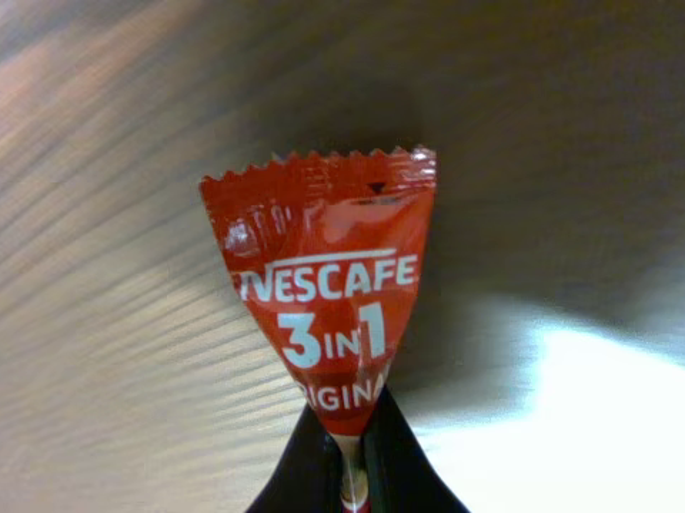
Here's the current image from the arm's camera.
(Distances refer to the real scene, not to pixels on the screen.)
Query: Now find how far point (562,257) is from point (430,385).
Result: 3.3 centimetres
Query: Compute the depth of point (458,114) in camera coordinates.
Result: 6.2 centimetres
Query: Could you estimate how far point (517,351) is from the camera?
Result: 7.5 centimetres
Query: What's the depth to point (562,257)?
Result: 6.6 centimetres
